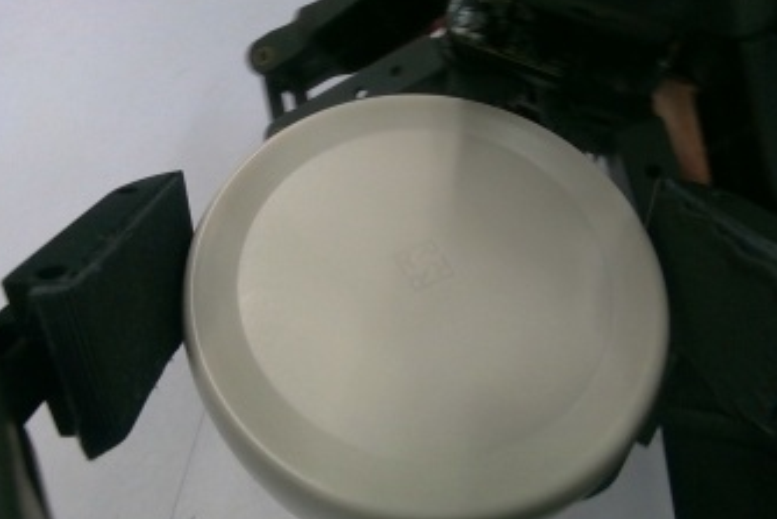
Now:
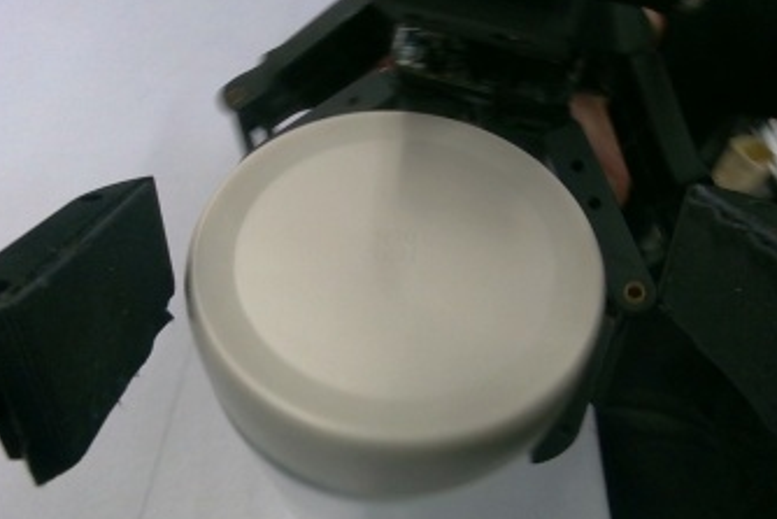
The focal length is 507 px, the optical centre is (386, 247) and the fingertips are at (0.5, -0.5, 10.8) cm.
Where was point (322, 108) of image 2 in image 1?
[361, 75]
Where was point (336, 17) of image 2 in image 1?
out of view
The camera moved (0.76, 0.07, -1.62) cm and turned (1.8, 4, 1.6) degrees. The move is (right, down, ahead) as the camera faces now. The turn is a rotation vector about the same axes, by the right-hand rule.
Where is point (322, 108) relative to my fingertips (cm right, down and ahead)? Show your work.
Same point in image 1: (361, 75)
Lens distortion: small
With the camera's turn undone = (361, 75) rotated by (-1.8, -4, -1.6) degrees = (321, 93)
Parallax in y = 93 − 108 = -15 px
Pixels from centre = 93 − 247 = -154 px
Depth = (focal length × move down − pixels from centre × move ahead) / parallax = (507 × 0.07 − (-154) × (-1.62)) / (-15) = (35.49 − 249.48) / (-15) = -213.99 / (-15) = 14.3 cm
Right of the camera = (x − centre x) × depth / focal length = (322 − 386) × 14.3 / 507 = -1.8 cm
Down from the camera = (y − centre y) × depth / focal length = (108 − 247) × 14.3 / 507 = -3.9 cm
Offset = (right, down, depth) − fingertips = (-1.8, -3.9, 14.3) − (0.5, -0.5, 10.8) = (-2.3, -3.4, 3.5) cm
Between the fingers? no
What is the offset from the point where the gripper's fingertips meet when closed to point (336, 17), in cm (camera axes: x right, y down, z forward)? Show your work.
Same point in image 1: out of view, so can't triangulate
Estimated depth ≈ 14.2 cm
Right of the camera = (x − centre x) × depth / focal length = (336 − 386) × 14.2 / 507 = -1.4 cm
Down from the camera = (y − centre y) × depth / focal length = (17 − 247) × 14.2 / 507 = -6.4 cm
Offset = (right, down, depth) − fingertips = (-1.4, -6.4, 14.2) − (0.5, -0.5, 10.8) = (-1.9, -5.9, 3.4) cm
Between the fingers? no
